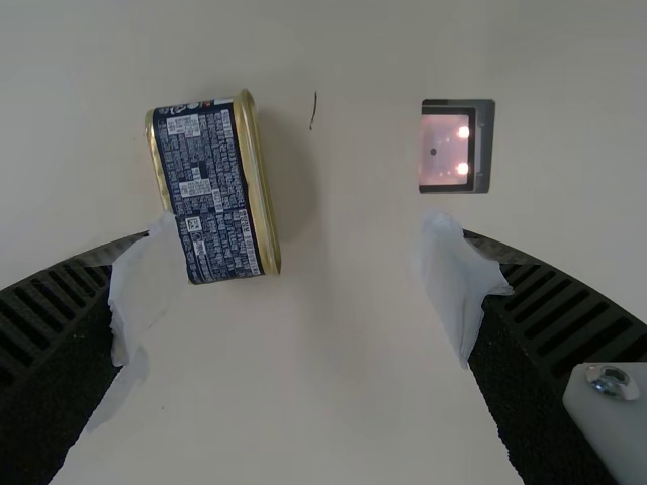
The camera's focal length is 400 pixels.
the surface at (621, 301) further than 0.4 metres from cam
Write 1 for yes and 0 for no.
0
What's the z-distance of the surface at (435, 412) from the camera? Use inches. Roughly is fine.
Roughly 12 inches from the viewpoint.
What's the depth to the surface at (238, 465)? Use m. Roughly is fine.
Depth: 0.29 metres.
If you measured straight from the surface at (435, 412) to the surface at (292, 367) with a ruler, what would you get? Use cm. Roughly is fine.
I'd say 12 centimetres.
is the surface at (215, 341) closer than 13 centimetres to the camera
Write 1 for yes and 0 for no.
0
